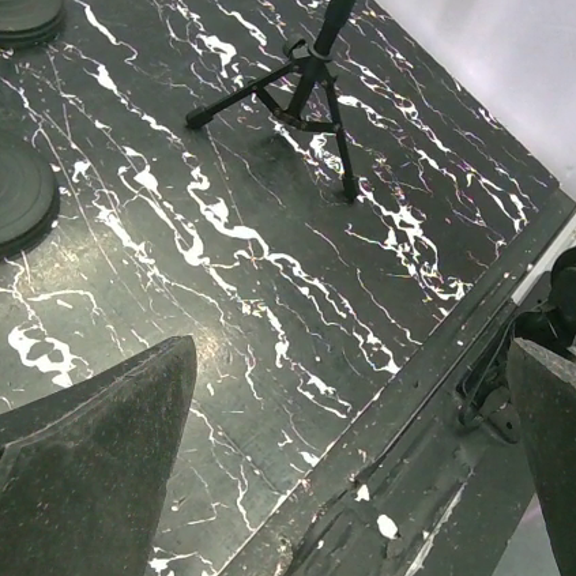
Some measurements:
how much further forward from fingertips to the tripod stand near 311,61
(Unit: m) roughly 0.344 metres
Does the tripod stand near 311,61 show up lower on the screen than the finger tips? no
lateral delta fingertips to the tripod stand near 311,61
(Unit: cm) left by 3.8 centimetres
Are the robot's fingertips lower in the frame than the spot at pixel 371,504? no
